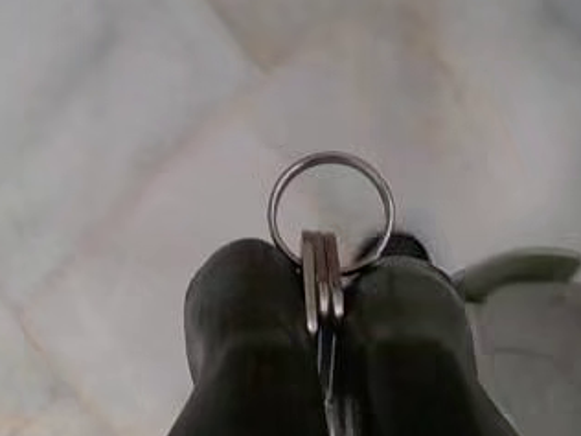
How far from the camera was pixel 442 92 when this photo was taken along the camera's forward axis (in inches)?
24.60

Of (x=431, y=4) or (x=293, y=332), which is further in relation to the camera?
(x=431, y=4)

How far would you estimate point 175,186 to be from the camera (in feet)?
2.040

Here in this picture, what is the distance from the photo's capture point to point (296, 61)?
0.622m

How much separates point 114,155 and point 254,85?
12.9cm

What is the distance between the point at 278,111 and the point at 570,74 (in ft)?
0.792

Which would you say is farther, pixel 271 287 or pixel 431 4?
pixel 431 4

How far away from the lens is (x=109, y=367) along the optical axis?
62.5cm

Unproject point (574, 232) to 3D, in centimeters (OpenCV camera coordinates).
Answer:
(23.6, 1.3, 62.9)

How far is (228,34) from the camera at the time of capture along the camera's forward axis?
621 millimetres

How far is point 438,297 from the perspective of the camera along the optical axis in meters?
0.090

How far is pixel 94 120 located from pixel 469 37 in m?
0.315

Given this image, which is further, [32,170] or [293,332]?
[32,170]

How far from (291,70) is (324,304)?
0.551 metres

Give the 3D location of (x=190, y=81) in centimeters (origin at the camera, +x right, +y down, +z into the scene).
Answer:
(-8.2, -11.2, 62.1)

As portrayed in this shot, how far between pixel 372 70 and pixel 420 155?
8.0cm

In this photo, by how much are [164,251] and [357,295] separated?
0.546 m

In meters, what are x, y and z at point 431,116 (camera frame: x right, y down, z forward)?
(0.116, -0.083, 0.625)

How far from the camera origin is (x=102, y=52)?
0.620 meters

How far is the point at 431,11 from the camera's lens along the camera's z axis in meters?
0.624

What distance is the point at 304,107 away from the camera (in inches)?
24.50
